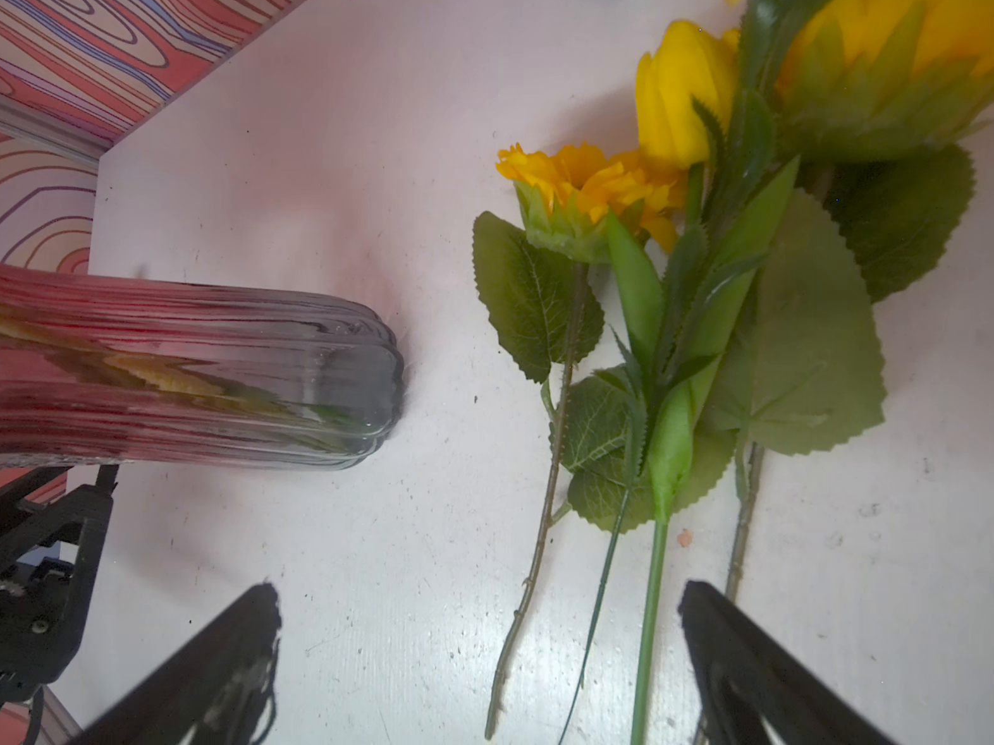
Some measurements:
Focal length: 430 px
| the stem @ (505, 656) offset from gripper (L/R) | Right 1 centimeter. |
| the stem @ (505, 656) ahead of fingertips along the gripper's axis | 7 centimeters. |
